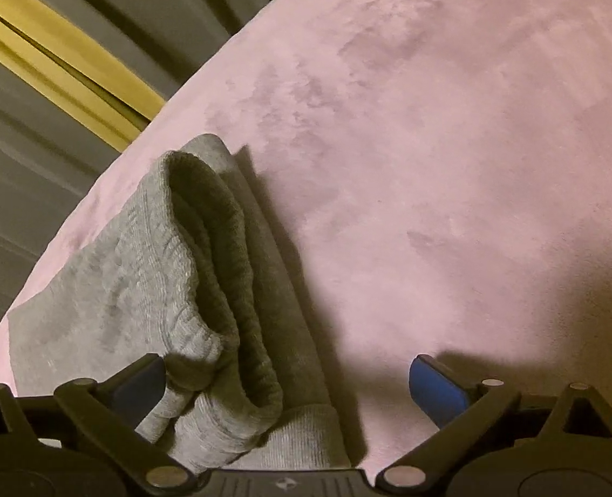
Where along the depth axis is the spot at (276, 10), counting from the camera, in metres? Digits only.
0.442
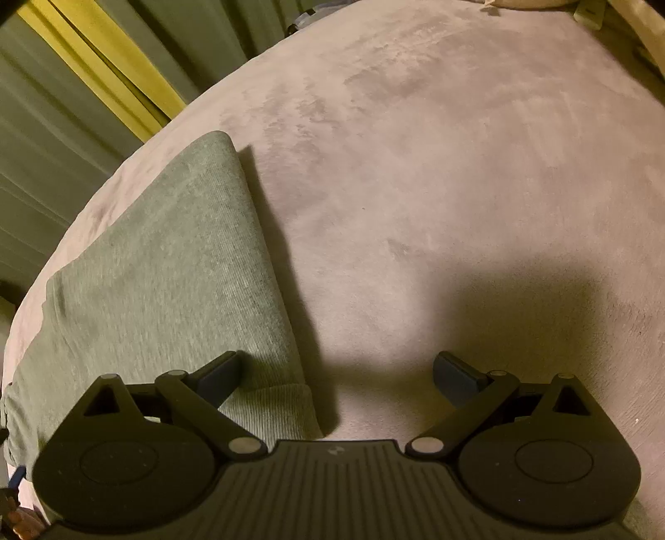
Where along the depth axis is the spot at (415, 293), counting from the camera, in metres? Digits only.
0.180
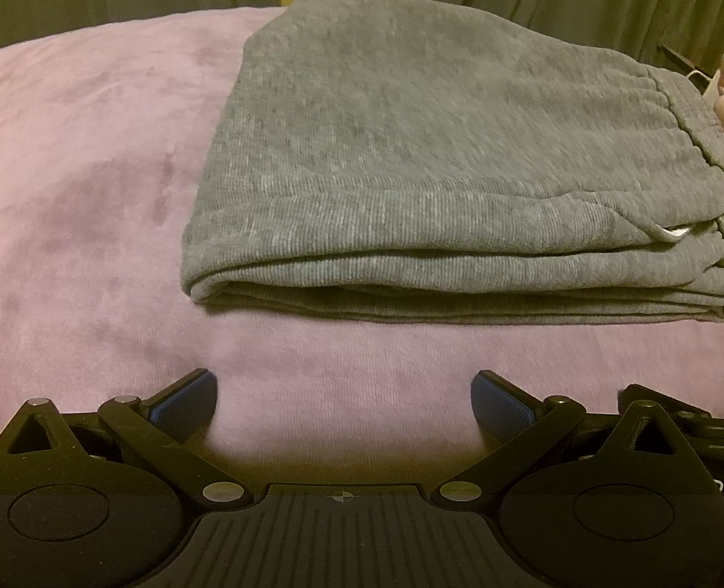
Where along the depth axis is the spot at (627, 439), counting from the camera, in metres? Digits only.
0.073
